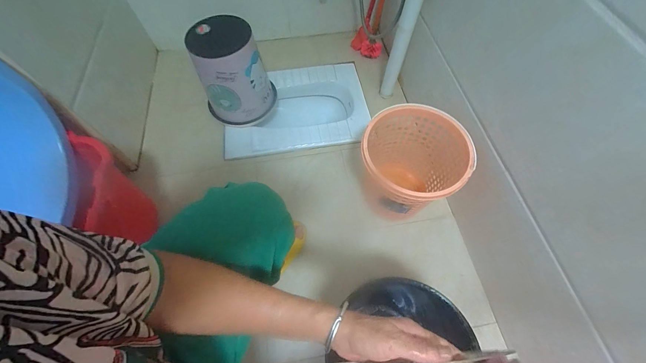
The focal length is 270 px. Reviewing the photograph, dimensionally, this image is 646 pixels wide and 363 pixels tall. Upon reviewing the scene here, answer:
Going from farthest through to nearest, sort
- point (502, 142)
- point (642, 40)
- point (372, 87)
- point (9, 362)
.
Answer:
1. point (372, 87)
2. point (502, 142)
3. point (642, 40)
4. point (9, 362)

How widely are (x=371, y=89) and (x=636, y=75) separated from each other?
862 millimetres

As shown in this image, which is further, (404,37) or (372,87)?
(372,87)

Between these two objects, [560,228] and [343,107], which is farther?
[343,107]

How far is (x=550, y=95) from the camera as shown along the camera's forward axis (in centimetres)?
50.8

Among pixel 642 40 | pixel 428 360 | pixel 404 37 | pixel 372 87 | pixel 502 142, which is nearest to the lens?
pixel 428 360

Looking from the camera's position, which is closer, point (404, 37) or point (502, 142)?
point (502, 142)

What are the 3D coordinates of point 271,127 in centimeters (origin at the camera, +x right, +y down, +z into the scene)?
(-19.8, -20.7, 104.9)

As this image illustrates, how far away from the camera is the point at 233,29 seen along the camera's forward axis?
0.89 meters

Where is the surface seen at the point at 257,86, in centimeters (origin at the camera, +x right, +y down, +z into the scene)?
(-23.0, -33.7, 96.6)

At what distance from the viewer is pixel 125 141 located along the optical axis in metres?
1.01

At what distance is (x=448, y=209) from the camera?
862 millimetres

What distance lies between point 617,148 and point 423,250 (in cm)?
49.4

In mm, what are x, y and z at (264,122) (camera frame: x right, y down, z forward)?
(-224, -230, 1055)

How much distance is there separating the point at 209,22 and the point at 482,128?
0.88m

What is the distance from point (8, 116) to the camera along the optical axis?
23.74 inches

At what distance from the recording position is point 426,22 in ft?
2.73

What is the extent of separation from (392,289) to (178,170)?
33.20 inches

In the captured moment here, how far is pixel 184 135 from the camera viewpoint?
3.531 feet

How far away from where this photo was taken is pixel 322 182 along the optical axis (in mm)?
961

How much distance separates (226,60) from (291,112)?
0.44 metres

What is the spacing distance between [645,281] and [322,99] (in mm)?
1074

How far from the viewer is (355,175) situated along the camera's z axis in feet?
3.15
